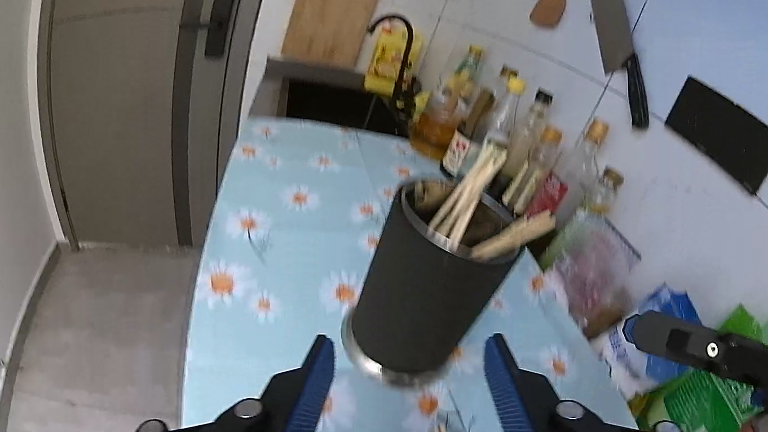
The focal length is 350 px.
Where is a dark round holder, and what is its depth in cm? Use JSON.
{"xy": [424, 294], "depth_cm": 24.6}
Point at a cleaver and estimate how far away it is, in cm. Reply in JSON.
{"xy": [608, 9], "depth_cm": 41.6}
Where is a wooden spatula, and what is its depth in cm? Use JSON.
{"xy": [549, 9], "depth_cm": 55.0}
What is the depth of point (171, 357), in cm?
101.9
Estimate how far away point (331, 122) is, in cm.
109.2
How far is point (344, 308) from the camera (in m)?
0.36
